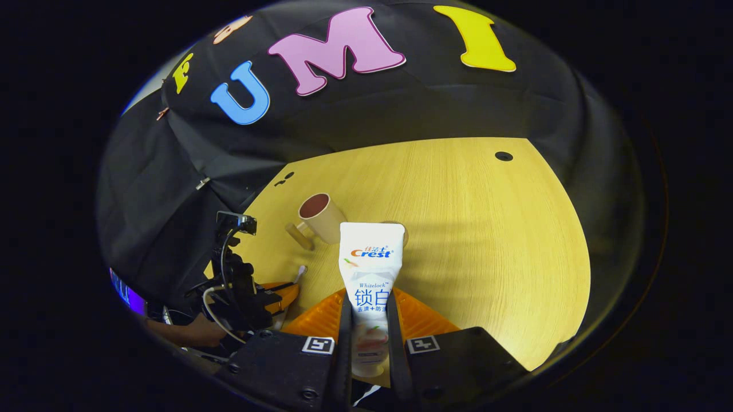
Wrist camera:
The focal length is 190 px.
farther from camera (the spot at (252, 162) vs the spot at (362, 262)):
the spot at (252, 162)
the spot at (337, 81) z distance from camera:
441 millimetres
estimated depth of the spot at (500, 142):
448 millimetres
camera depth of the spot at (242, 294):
185 millimetres
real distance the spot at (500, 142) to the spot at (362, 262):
622 millimetres
